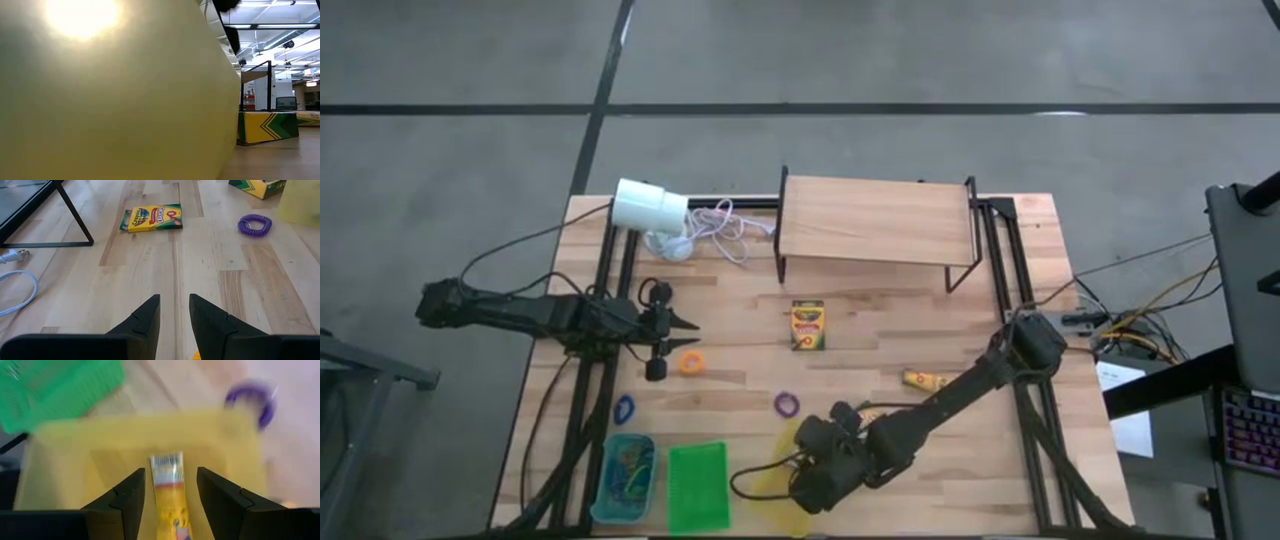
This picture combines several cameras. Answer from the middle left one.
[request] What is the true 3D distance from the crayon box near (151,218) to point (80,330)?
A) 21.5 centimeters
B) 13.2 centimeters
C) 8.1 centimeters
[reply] A) 21.5 centimeters
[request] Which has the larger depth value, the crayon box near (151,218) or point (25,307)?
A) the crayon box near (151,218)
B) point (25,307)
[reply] A) the crayon box near (151,218)
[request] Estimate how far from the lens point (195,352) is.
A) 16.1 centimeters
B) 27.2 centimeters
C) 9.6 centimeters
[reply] A) 16.1 centimeters
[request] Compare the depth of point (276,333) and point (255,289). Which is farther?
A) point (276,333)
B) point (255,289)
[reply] B) point (255,289)
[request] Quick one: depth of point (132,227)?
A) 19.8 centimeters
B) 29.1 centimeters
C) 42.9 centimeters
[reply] B) 29.1 centimeters
